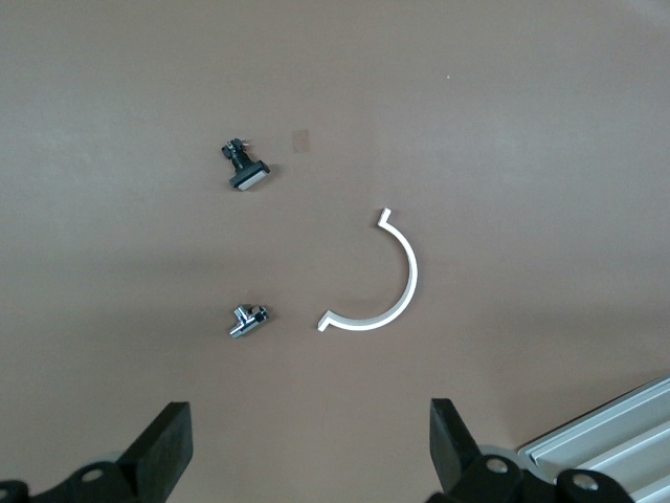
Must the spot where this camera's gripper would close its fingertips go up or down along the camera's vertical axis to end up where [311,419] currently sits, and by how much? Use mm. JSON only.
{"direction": "down", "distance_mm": 185}

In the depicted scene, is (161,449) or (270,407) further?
(270,407)

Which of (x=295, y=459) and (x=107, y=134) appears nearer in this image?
(x=107, y=134)

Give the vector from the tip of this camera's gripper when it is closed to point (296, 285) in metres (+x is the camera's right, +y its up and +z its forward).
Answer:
(-0.049, 0.020, 0.419)

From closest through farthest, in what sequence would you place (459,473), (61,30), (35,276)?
1. (459,473)
2. (61,30)
3. (35,276)

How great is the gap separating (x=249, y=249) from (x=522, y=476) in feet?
1.669

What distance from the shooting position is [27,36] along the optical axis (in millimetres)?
534

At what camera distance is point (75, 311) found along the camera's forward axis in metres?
0.587

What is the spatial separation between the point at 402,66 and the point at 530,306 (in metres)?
0.384

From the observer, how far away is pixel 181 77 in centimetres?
54.2

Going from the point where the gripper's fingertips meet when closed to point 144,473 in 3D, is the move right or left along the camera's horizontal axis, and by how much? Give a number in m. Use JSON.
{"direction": "left", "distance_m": 0.045}

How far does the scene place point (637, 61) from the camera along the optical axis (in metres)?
0.542

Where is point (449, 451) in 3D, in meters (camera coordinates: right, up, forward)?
(0.033, -0.058, 0.121)

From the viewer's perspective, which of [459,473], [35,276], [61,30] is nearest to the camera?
[459,473]

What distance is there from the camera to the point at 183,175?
1.839ft

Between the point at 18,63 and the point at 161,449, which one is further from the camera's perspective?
the point at 18,63

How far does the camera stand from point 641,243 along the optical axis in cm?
57.6

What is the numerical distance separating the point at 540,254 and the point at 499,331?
0.126 metres

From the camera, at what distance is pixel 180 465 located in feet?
0.457

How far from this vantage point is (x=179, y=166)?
1.833ft

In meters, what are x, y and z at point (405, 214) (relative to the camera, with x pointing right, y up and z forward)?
(0.094, 0.059, 0.570)

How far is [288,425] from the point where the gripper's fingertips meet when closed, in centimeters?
49.4

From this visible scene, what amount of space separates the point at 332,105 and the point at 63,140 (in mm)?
373

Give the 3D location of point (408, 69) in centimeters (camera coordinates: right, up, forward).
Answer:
(9.5, 25.1, 54.3)

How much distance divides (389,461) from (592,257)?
0.427m

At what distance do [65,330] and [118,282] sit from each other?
11.1 cm

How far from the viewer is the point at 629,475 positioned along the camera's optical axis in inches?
20.60
